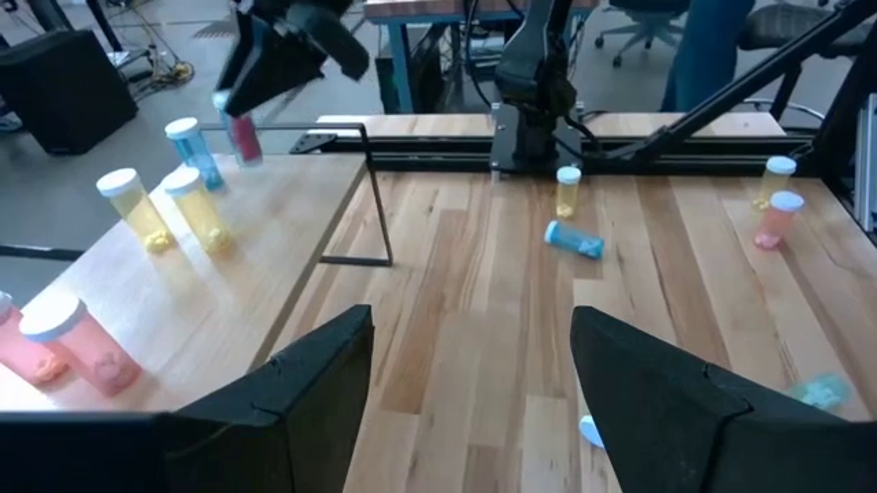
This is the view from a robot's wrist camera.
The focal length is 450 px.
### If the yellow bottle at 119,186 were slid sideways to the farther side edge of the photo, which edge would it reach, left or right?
right

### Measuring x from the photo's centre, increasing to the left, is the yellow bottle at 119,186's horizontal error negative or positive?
positive

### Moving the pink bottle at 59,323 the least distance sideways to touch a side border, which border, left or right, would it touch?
left

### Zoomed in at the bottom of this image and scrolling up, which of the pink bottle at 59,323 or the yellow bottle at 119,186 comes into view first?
the pink bottle

